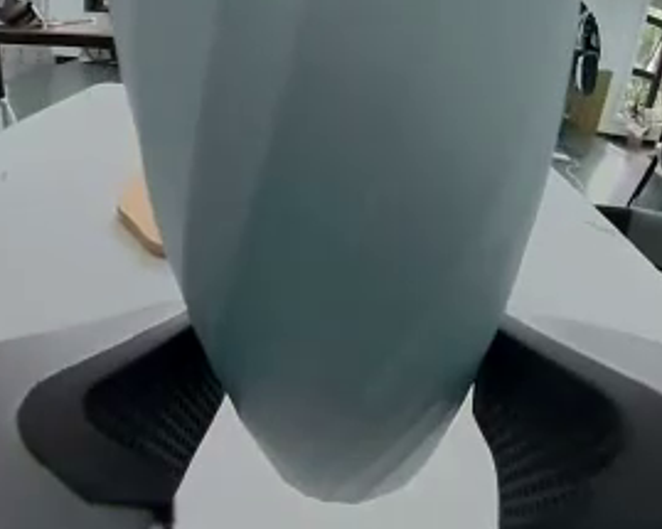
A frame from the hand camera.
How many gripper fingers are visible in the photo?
There are two gripper fingers visible.
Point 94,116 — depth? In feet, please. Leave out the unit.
1.4
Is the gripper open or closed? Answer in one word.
Open
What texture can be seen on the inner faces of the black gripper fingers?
fine ridges
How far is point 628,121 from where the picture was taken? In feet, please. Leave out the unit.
12.9
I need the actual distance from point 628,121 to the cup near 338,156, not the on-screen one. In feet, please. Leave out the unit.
19.3
